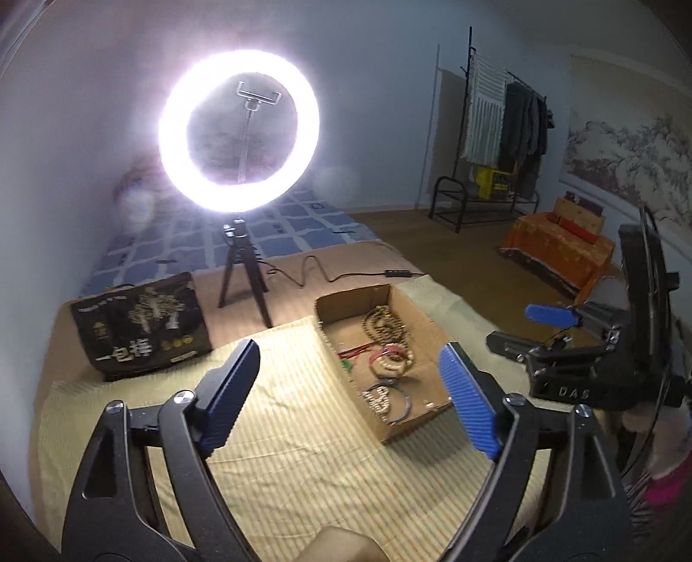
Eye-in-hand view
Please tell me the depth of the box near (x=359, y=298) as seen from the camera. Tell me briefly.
49.2cm, roughly.
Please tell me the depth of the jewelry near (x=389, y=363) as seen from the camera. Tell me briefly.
41.2cm, roughly.
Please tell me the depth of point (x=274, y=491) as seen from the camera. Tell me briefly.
22.4cm, roughly.
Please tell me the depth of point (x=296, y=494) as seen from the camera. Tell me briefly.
22.4cm, roughly.
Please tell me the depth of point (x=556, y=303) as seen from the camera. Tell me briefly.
115.2cm, roughly.
